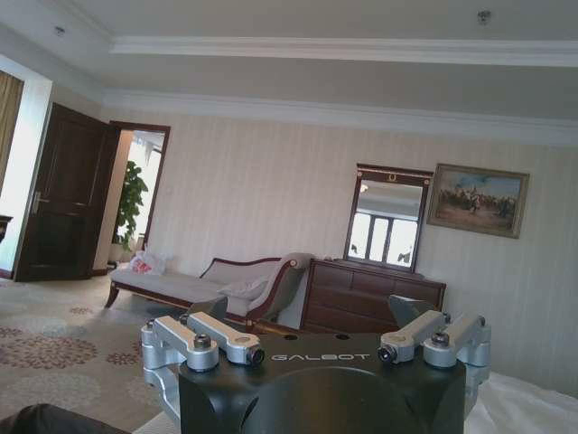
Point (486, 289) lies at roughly 131.5 inches from the camera.
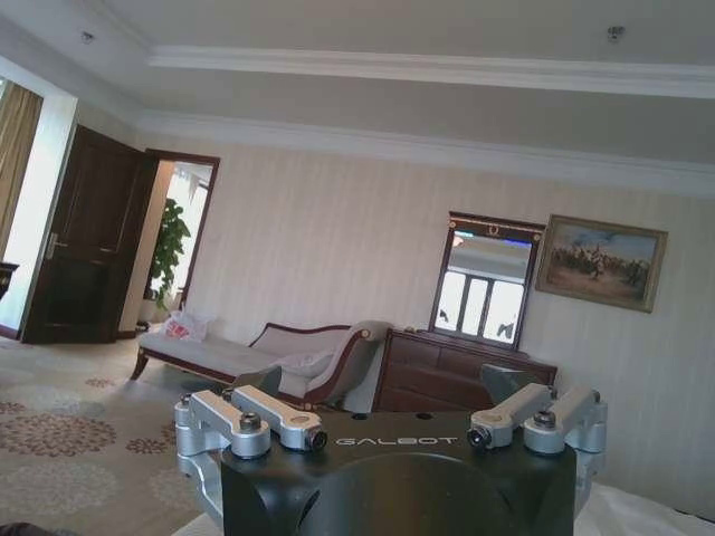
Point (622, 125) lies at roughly 114.5 inches from the camera.
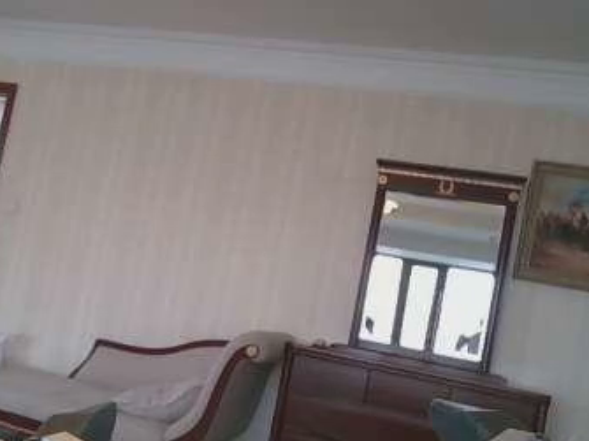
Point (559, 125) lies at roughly 145.9 inches from the camera.
